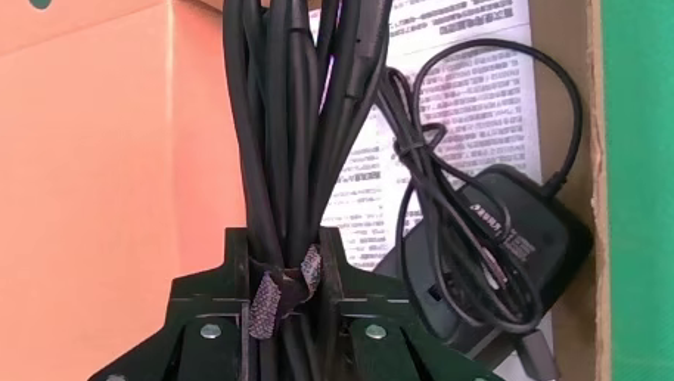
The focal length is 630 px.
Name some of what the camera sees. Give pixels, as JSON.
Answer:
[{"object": "leaflet", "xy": [477, 3]}, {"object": "data cable", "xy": [297, 99]}]

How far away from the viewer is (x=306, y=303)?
15.0cm

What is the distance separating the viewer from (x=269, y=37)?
13.8 cm

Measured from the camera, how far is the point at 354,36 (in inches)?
5.61

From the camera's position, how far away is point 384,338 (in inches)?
4.65

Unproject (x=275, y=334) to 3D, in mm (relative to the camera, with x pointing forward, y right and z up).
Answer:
(148, -15, -34)

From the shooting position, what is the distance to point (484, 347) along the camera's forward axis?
0.254 m

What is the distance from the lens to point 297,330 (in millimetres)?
147

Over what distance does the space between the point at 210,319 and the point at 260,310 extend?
24 millimetres

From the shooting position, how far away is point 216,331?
0.115 metres

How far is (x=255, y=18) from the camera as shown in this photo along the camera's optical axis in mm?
140

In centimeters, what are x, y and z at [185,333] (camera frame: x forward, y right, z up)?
(11.3, -2.8, -2.7)
